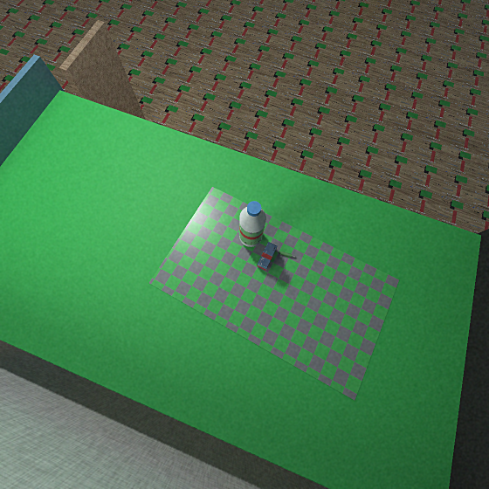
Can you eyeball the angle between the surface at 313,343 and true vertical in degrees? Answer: Approximately 90 deg.
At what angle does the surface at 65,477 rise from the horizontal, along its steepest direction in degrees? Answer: Approximately 90 deg.
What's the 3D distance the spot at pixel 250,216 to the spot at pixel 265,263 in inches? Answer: Approximately 6.0 inches.
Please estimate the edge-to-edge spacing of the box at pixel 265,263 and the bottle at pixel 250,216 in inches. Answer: Approximately 0.8 inches.
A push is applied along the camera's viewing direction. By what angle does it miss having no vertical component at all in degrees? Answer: Approximately 72 deg.
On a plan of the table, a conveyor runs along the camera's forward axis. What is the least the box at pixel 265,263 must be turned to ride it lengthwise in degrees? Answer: Approximately 23 deg.
